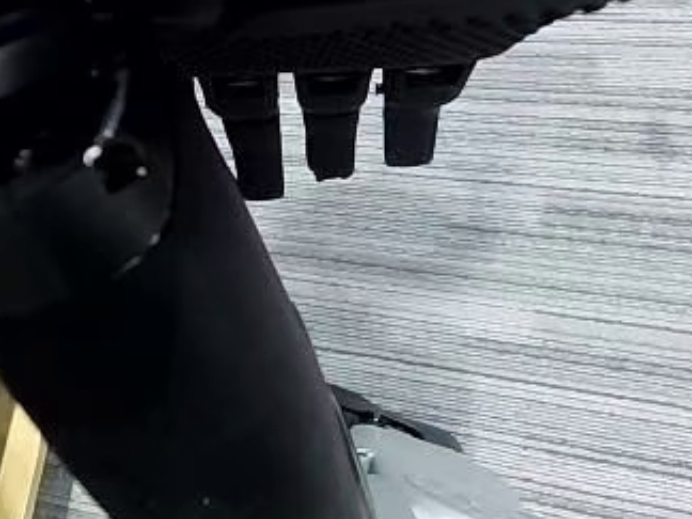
camera to the surface at (238, 423) distance pls
Answer:
Approx. 7.6 centimetres.
If I'm looking through this camera, how far away is the surface at (257, 509)?
Answer:
Approx. 8.6 centimetres.
How far does the surface at (278, 304) lie from the point of view of this shot?
Answer:
Approx. 8.0 centimetres.
Can you tell me whether the surface at (340, 481) or the surface at (398, 259) is closer to the camera?
Answer:
The surface at (340, 481).
How far back from the lens is the surface at (485, 195)?
Answer:
Approx. 63.0 centimetres.
From where this photo was taken, how far away is the surface at (667, 24)?
Answer:
Approx. 65.2 centimetres.
